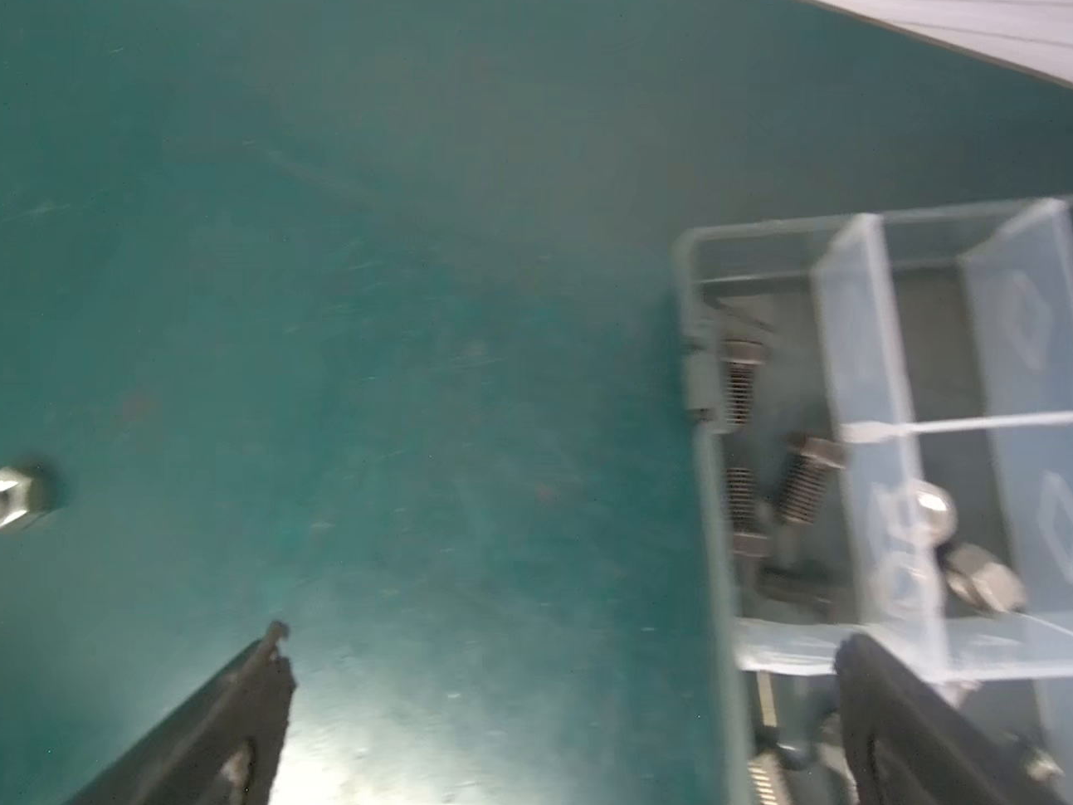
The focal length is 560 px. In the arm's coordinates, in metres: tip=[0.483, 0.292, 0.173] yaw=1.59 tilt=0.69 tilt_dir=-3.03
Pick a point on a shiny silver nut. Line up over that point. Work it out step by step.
Shiny silver nut: at (979, 578)
Spot straight below the gripper: (574, 556)
Gap right in the picture ≈ 0.157 m
Gap up in the picture ≈ -0.005 m
Picture right, in the arm's axes = (cos(yaw), sin(yaw)) = (cos(1.59), sin(1.59)) = (-0.019, 1.000)
Picture up, in the arm's axes = (-sin(yaw), cos(yaw)) = (-1.000, -0.019)
Move = gap right * picture right + gap up * picture up = 0.157 * (-0.019, 1.000) + (-0.005) * (-1.000, -0.019) = (0.002, 0.157) m
Goal = tip + move = (0.483, 0.292) + (0.002, 0.157) = (0.485, 0.449) m
Distance to move = sqrt(0.002^2 + 0.157^2) = 0.157 m
Lined up to begin with (within 0.02 m)? 0.157 >= 0.02, so no
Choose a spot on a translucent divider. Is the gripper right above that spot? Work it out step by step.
Translucent divider: at (1062, 498)
Spot straight below the gripper: (574, 556)
Gap right in the picture ≈ 0.180 m
Gap up in the picture ≈ 0.024 m
Picture right, in the arm's axes = (cos(yaw), sin(yaw)) = (cos(1.59), sin(1.59)) = (-0.019, 1.000)
Picture up, in the arm's axes = (-sin(yaw), cos(yaw)) = (-1.000, -0.019)
Move = gap right * picture right + gap up * picture up = 0.180 * (-0.019, 1.000) + 0.024 * (-1.000, -0.019) = (-0.027, 0.180) m
Goal = tip + move = (0.483, 0.292) + (-0.027, 0.180) = (0.456, 0.472) m
Distance to move = sqrt((-0.027)^2 + 0.180^2) = 0.182 m
Lined up (within 0.02 m)? 0.182 >= 0.02, so no
